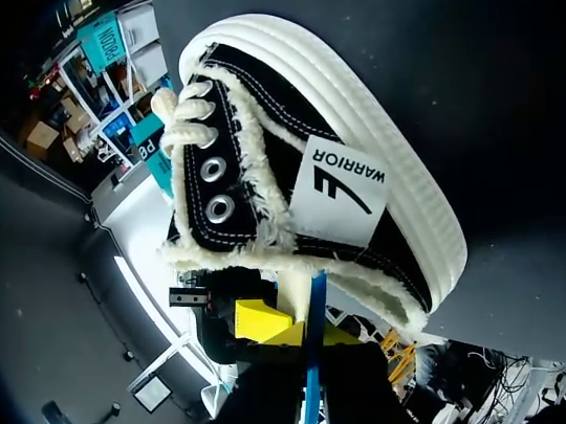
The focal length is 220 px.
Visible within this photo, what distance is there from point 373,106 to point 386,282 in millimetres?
80

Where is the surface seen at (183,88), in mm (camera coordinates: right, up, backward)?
(-59, 73, -105)

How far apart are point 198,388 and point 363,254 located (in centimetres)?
335.7

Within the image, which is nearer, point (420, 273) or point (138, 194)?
point (420, 273)

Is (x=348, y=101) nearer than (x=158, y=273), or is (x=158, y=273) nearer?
(x=348, y=101)

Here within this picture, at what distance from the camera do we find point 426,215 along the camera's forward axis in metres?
0.082

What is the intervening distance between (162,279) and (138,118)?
6.687ft

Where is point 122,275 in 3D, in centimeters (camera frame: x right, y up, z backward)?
(-230.9, -79.8, -240.7)

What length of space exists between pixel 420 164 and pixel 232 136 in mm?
88

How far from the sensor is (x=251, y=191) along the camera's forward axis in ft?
0.289

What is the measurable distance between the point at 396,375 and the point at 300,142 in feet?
9.678

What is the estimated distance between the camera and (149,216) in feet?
8.958

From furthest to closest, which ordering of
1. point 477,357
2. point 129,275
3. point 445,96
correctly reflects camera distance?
point 129,275 > point 477,357 > point 445,96

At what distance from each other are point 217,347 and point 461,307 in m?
0.233

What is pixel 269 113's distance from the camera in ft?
0.302

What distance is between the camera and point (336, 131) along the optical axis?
0.085m

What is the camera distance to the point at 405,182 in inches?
3.28

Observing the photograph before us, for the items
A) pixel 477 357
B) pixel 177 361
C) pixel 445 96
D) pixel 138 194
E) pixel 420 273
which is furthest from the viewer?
pixel 138 194

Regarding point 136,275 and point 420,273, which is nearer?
point 420,273

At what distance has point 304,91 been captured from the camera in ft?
0.283

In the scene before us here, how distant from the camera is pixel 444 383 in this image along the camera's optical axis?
652 mm

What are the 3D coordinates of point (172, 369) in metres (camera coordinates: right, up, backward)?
(-1.585, -2.022, -2.134)

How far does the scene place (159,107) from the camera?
0.119m
